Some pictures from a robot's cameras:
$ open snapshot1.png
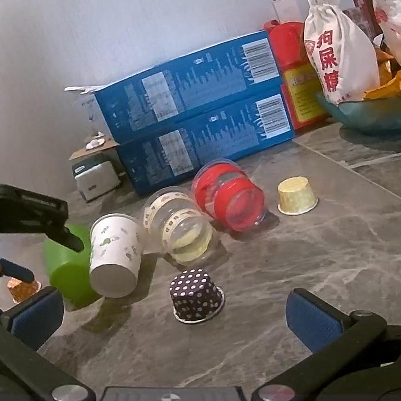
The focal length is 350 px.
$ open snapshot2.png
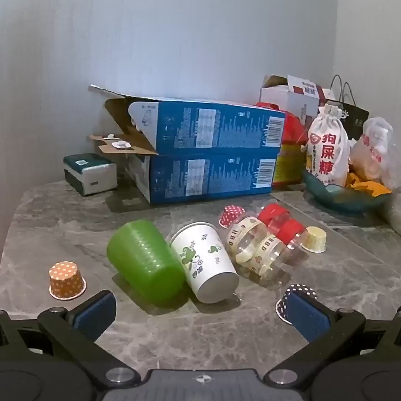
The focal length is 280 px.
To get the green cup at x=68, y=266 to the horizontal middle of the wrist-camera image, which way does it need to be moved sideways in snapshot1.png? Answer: Right
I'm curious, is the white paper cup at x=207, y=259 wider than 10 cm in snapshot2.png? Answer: Nope
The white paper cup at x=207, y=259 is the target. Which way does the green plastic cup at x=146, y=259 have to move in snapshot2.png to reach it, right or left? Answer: Right
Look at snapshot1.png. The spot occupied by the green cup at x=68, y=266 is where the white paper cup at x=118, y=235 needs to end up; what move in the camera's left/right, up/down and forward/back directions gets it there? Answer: Left by 5.7 cm, then down by 3.4 cm, then back by 0.2 cm
